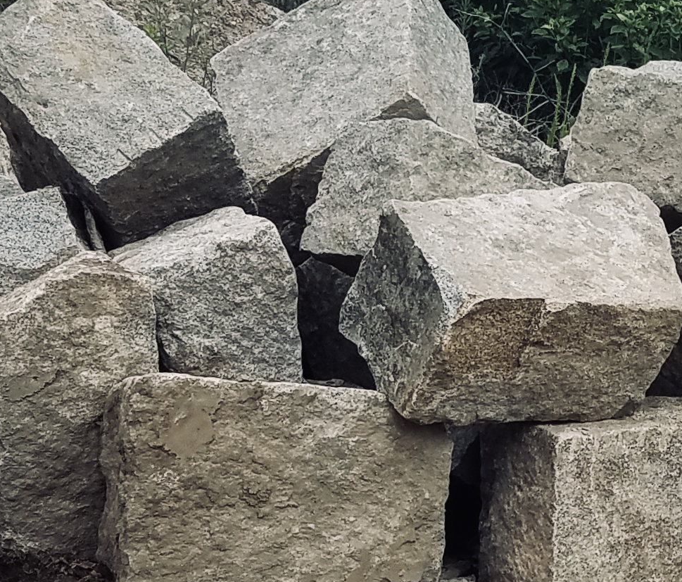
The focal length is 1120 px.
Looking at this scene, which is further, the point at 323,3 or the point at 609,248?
the point at 323,3

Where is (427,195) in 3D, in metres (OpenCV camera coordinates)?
(0.23, -0.25, 2.98)

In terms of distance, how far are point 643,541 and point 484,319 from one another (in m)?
0.71

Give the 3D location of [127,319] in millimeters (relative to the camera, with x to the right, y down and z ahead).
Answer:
(-510, 69, 2673)

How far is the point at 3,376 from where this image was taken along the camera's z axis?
2.56 m

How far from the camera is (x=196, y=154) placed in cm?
304

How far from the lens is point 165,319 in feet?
9.18

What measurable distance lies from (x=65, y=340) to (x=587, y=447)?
1233 millimetres

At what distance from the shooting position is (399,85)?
11.2ft

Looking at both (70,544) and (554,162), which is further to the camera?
(554,162)

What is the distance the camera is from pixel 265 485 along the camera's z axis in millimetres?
2524

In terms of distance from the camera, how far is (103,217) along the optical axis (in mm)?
3150

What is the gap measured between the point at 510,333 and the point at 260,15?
6.31m

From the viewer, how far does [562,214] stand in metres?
2.74

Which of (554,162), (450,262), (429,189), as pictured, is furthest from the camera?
(554,162)

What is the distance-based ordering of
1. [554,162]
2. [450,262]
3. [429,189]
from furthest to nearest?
[554,162] → [429,189] → [450,262]

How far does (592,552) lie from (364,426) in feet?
1.99

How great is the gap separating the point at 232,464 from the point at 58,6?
1.55m

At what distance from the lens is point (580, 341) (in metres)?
2.50

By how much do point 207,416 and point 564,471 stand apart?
32.2 inches

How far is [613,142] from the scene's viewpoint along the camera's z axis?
3.27 meters

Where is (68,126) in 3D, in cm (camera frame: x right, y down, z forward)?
(-73, -44, 304)
